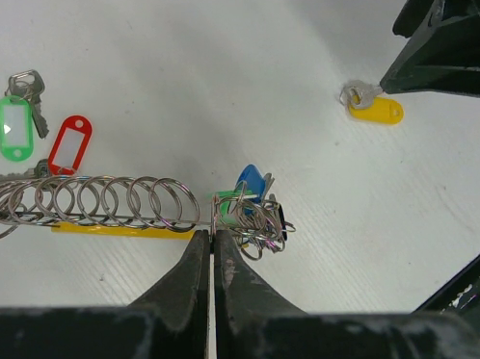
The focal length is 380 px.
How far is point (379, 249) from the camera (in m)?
0.308
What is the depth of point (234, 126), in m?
0.299
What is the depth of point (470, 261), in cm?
31.9
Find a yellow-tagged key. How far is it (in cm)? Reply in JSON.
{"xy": [386, 111], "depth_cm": 31.4}
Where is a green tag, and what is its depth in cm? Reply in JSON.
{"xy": [13, 110], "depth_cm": 27.4}
